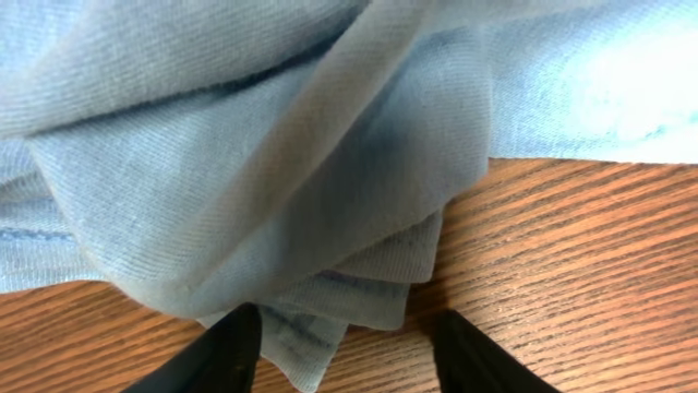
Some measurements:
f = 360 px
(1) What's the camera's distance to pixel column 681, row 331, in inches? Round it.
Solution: 4 inches
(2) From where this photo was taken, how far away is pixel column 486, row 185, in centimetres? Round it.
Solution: 9 centimetres
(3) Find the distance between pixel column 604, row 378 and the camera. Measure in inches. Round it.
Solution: 4 inches
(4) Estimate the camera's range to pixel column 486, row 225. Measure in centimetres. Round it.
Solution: 9 centimetres
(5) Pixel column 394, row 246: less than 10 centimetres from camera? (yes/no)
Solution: yes
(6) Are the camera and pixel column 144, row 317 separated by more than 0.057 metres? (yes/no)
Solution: yes
